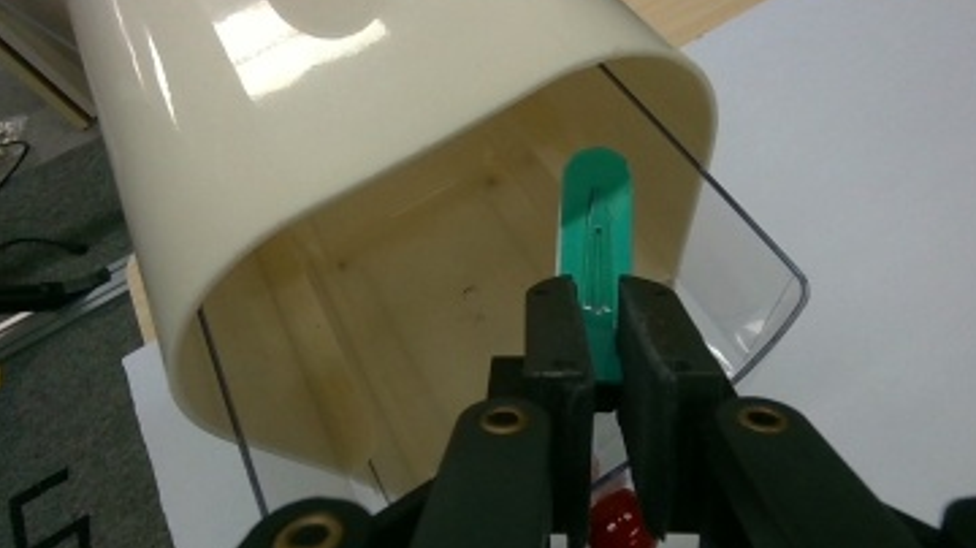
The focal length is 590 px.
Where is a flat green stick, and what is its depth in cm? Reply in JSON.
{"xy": [597, 237], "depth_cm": 13.2}
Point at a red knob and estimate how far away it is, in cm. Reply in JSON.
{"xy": [619, 530], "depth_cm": 10.5}
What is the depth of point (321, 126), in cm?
9.7
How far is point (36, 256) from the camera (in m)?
1.190
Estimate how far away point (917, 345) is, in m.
0.285
